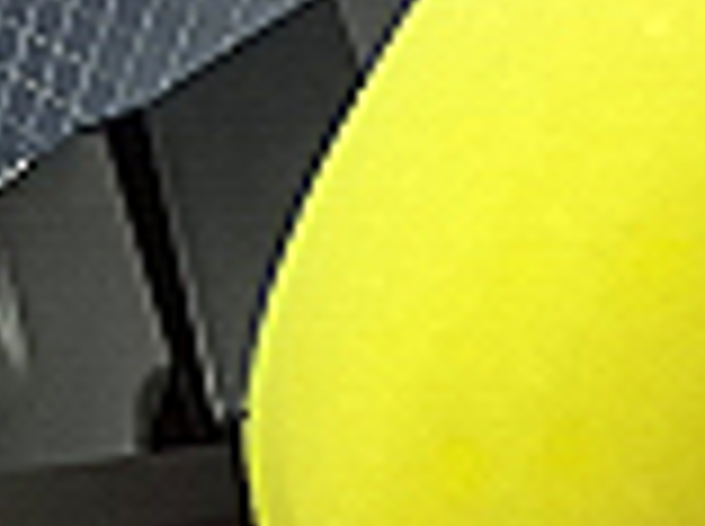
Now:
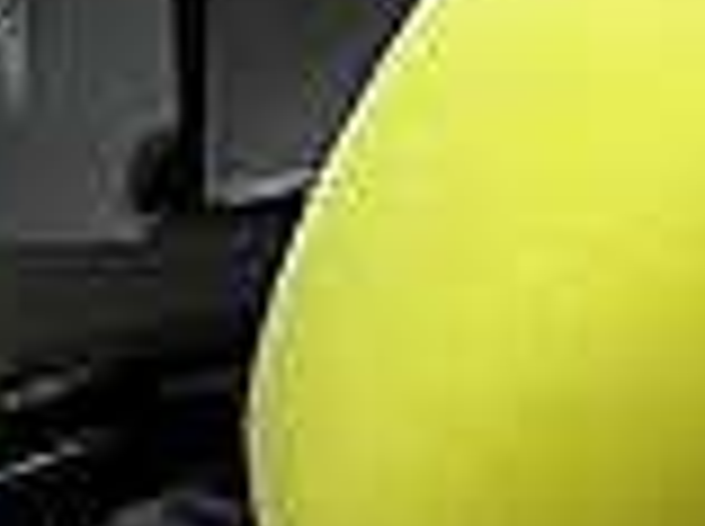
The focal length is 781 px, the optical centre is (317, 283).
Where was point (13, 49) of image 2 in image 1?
[8, 324]
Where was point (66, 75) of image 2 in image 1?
[60, 338]
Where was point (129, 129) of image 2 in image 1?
[126, 375]
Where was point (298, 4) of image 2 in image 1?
[252, 222]
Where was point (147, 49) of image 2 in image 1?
[126, 299]
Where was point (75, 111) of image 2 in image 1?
[75, 369]
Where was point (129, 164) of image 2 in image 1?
[134, 410]
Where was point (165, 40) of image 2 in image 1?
[140, 287]
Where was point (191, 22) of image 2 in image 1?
[160, 263]
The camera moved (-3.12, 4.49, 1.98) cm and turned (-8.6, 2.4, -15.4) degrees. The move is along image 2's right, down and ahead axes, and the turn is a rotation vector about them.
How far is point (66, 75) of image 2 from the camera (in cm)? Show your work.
Same point in image 1: (60, 338)
Lens distortion: small
Without the rotation = (60, 338) rotated by (8.6, -2.4, 15.4) degrees = (32, 145)
Disparity in y = 145 - 75 = 70 px
Pixels from centre = 145 - 283 = -138 px
Depth = (focal length * move down - pixels from centre * move ahead) / disparity = (781 * 4.49 - (-138) * 1.98) / 70 = (3506.69 - (-273.24)) / 70 = 3779.93 / 70 = 54.0 cm
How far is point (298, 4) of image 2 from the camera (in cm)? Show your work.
Same point in image 1: (252, 222)
Lens distortion: small
Without the rotation = (252, 222) rotated by (8.6, -2.4, 15.4) degrees = (252, 83)
Disparity in y = 83 - 4 = 79 px
Pixels from centre = 83 - 283 = -200 px
Depth = (focal length * move down - pixels from centre * move ahead) / disparity = (781 * 4.49 - (-200) * 1.98) / 79 = (3506.69 - (-396)) / 79 = 3902.69 / 79 = 49.4 cm
